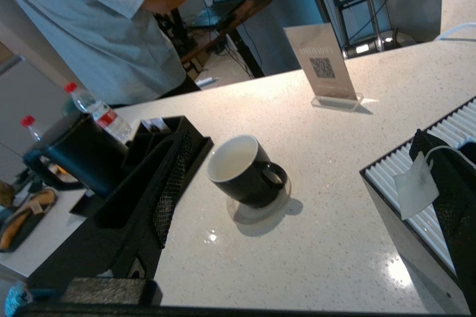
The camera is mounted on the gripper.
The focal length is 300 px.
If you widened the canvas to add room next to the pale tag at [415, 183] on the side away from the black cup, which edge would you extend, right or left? Right
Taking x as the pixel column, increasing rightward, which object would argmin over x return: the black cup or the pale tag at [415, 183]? The black cup
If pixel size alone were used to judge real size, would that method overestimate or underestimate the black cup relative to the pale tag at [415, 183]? Underestimate
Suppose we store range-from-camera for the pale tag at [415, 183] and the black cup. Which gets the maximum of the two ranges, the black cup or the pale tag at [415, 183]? The black cup
